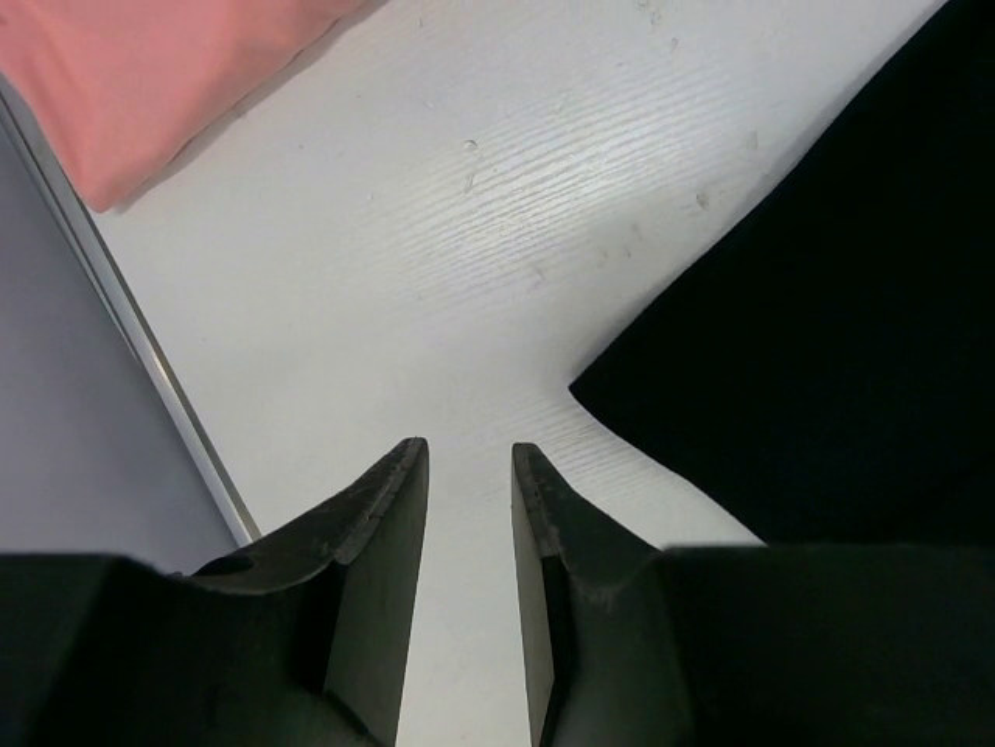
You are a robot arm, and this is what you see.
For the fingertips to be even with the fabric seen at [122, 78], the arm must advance 17.8 cm.
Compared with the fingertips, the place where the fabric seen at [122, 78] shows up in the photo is higher.
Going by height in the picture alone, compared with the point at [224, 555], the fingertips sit higher.
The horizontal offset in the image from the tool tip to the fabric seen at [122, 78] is 15.2 cm to the left.
